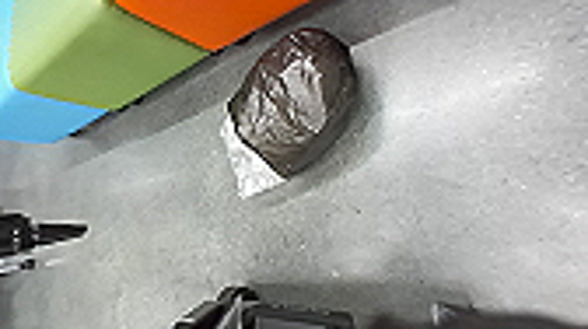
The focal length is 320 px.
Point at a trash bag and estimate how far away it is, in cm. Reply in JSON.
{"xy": [292, 103], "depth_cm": 69.7}
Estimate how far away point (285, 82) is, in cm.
70.1
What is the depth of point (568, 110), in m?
0.604
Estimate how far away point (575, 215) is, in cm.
58.6
